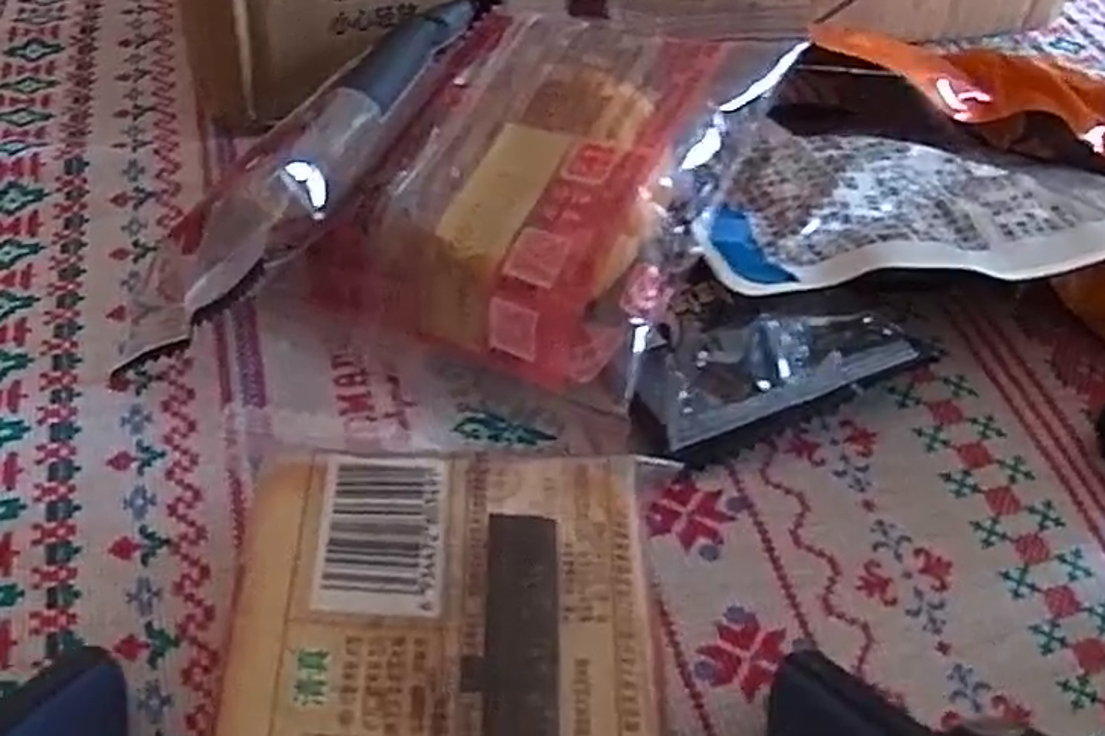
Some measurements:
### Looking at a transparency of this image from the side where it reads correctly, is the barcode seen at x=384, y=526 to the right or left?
Left

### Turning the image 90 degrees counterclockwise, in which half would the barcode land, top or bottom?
Bottom

